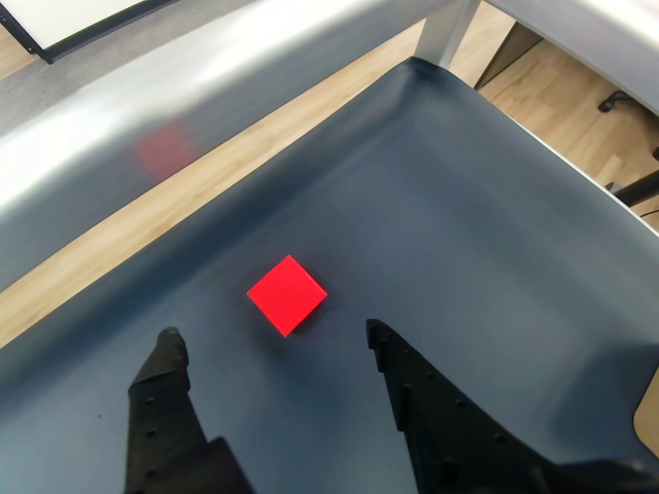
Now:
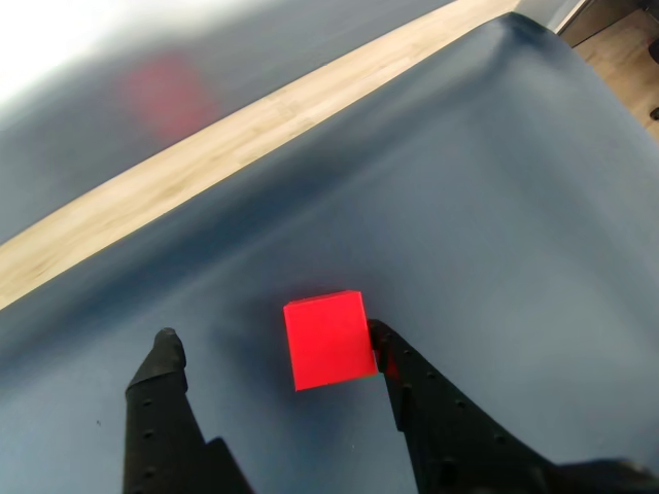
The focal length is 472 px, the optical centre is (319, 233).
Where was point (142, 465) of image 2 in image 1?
on the gripper
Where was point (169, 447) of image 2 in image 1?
on the gripper
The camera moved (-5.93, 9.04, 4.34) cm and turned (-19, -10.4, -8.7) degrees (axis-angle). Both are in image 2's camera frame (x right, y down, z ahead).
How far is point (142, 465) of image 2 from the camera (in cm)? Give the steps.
Same point in image 1: it moves with the camera, so can't triangulate
Depth ~ 7.3 cm
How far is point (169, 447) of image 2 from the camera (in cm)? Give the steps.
Same point in image 1: it moves with the camera, so can't triangulate
Depth ~ 7.9 cm
